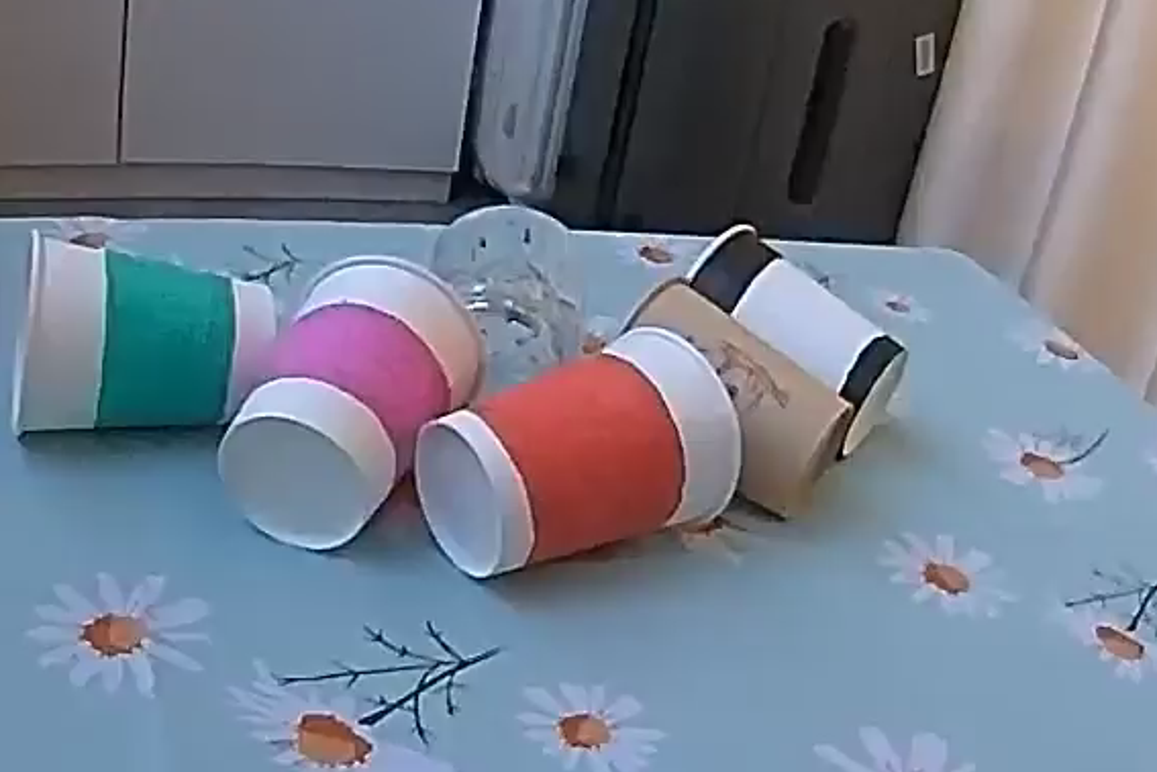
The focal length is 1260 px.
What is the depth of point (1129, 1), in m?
1.111
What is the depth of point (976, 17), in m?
1.319
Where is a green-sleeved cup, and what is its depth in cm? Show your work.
Pixel: (129, 340)
Endpoints: (136, 427), (156, 262)
Apparent size = √((156 - 136)² + (427 - 262)²) = 166 px
Actual size ≈ 5.9 cm
Depth = focal length × actual size / apparent size = 1260 × 5.9 / 166 = 44.8 cm
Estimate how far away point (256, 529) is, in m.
0.425
